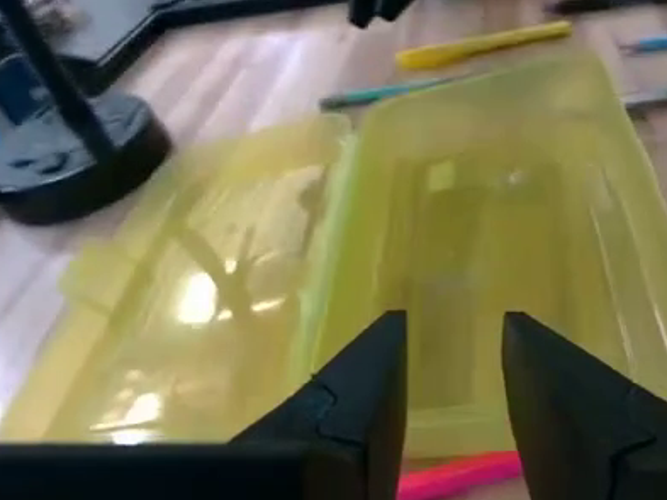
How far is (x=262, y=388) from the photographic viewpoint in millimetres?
248

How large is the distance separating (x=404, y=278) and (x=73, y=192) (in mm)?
245

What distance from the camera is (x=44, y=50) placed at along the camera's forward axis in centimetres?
41.7

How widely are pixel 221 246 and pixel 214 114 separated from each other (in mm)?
172

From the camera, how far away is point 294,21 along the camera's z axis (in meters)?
0.578

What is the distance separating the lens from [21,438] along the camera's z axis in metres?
0.270

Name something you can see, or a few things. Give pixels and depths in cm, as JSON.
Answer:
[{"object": "pink marker", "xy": [462, 477], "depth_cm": 19.1}]

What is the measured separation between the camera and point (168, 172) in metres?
0.414

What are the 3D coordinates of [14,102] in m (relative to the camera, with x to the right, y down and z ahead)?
(-0.298, -0.140, 0.564)

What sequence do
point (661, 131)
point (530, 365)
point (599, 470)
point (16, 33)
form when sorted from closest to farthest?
point (599, 470) < point (530, 365) < point (661, 131) < point (16, 33)

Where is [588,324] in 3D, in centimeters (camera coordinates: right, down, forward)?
(10.8, 3.2, 22.2)

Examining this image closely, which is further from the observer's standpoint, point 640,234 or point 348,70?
point 348,70

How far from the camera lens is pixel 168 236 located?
354 mm

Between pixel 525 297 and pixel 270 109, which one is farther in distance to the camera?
pixel 270 109

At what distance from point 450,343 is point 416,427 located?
0.042 metres

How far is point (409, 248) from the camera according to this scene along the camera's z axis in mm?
285

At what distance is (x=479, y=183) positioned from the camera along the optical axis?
30.6 cm

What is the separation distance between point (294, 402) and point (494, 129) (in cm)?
29.0
